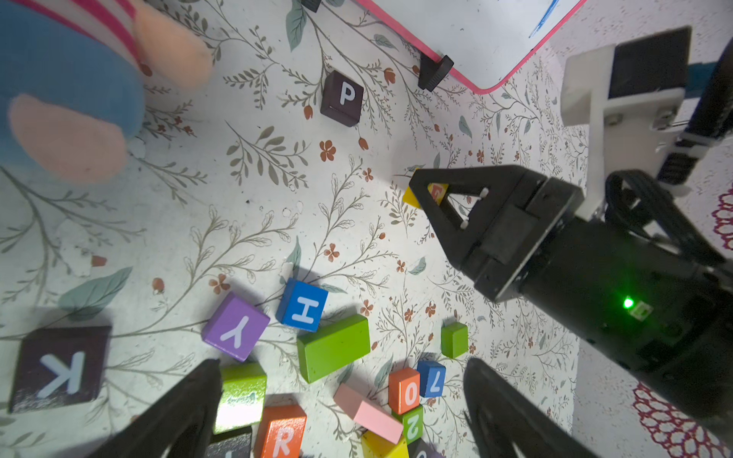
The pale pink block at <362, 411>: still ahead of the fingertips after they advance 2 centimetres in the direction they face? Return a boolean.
True
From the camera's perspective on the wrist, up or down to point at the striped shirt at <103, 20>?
Up
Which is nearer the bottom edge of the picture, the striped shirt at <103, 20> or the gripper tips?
The gripper tips
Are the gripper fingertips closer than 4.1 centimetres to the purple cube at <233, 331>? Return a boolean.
False
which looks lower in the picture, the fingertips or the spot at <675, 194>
The fingertips
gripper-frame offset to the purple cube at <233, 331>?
7.1 centimetres left, 3.6 centimetres down, 5.1 centimetres forward
